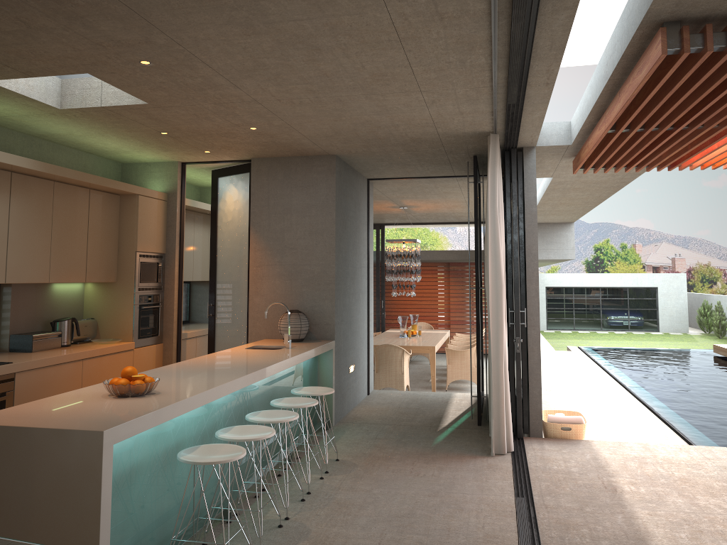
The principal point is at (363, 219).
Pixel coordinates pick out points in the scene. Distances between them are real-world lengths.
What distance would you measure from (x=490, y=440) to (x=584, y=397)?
456 cm

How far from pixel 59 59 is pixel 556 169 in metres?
5.99

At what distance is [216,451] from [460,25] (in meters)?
2.73

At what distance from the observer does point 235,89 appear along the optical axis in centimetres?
458

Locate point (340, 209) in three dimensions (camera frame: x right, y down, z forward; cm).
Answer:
(-26, -12, 717)

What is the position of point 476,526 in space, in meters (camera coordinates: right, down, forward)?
(0.72, 1.96, 4.00)

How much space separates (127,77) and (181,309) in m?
3.72

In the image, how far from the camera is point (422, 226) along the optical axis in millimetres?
17034

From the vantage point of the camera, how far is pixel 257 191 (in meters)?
7.16

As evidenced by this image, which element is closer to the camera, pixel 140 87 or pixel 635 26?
pixel 635 26

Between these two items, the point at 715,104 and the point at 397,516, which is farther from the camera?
the point at 715,104

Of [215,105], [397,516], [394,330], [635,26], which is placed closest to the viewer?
[635,26]

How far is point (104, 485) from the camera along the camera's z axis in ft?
9.21

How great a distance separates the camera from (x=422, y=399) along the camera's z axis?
818cm

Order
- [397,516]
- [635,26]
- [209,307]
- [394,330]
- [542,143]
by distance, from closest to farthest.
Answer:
[635,26] → [397,516] → [542,143] → [209,307] → [394,330]

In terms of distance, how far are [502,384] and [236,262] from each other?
137 inches

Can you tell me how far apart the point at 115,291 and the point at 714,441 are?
7.03m

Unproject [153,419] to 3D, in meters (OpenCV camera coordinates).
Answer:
(-1.08, 1.02, 3.22)

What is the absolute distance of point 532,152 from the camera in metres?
6.57

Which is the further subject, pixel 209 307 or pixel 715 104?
pixel 209 307

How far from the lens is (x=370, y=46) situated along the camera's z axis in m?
3.72

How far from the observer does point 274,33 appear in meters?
3.53

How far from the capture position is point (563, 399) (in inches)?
387
